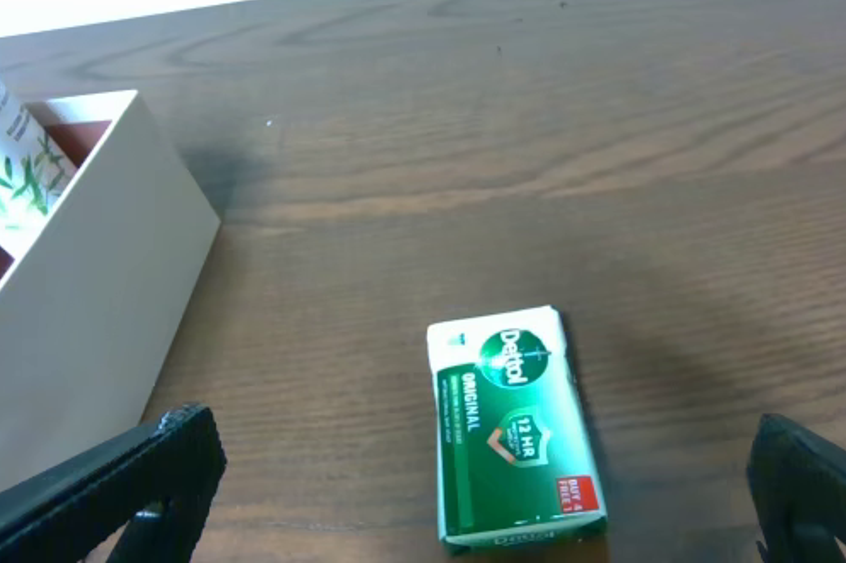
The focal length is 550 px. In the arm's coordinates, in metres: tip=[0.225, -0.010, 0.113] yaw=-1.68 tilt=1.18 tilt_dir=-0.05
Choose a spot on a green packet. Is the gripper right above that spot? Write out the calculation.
Green packet: pixel (518, 477)
Where the gripper would land: below the image
Offset right in the image ~ -0.001 m
Offset up in the image ~ 0.033 m
Image right, in the arm's axes = (cos(yaw), sin(yaw)) = (cos(-1.68), sin(-1.68)) = (-0.109, -0.994)
Image up, in the arm's axes = (-sin(yaw), cos(yaw)) = (0.994, -0.109)
Move = offset right * image right + offset up * image up = -0.001 * (-0.109, -0.994) + 0.033 * (0.994, -0.109) = (0.033, -0.003) m
Goal = tip + move = (0.225, -0.010) + (0.033, -0.003) = (0.258, -0.013) m
Distance to move = sqrt(0.033**2 + (-0.003)**2) = 0.033 m
Lined up (within 0.02 m)? 0.033 >= 0.02, so no
